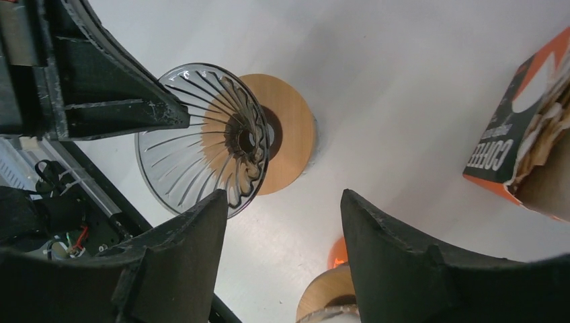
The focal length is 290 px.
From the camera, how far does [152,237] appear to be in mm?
85

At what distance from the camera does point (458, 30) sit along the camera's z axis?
32.6 centimetres

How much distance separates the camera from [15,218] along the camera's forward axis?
37.9 cm

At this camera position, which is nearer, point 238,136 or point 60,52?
point 60,52

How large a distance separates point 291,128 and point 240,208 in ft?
0.366

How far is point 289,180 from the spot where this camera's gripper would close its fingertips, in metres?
0.130

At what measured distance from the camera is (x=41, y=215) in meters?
0.420

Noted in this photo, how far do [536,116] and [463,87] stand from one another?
12.7 cm

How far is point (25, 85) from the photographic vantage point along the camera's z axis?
0.153m

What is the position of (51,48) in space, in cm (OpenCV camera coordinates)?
(-12.2, -5.8, 14.9)

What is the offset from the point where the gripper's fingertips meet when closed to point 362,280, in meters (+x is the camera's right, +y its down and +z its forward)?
(0.029, 0.026, -0.044)

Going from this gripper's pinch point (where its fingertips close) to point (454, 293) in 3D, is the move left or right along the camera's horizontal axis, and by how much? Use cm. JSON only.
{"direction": "right", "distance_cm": 3.1}

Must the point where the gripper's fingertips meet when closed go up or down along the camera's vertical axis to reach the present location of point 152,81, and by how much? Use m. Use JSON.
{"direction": "up", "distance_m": 0.072}

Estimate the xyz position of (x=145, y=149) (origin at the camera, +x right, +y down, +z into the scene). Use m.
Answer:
(-0.107, -0.009, 0.218)

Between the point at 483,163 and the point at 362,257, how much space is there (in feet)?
0.744

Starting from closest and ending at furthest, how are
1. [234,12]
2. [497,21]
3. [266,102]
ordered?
[266,102]
[497,21]
[234,12]

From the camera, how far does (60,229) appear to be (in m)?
0.451

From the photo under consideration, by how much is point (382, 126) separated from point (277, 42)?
0.583 ft

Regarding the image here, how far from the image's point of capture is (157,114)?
0.209 meters

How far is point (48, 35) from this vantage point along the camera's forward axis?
145 mm

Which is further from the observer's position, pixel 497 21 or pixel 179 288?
pixel 497 21

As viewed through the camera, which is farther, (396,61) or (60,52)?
(396,61)

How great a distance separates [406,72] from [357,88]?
59 mm

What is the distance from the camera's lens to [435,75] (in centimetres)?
33.5

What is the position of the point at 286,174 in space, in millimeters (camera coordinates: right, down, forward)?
(-1, 12, 280)

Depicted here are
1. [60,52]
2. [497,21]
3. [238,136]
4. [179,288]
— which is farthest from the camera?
[497,21]

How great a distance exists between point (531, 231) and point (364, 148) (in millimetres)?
201
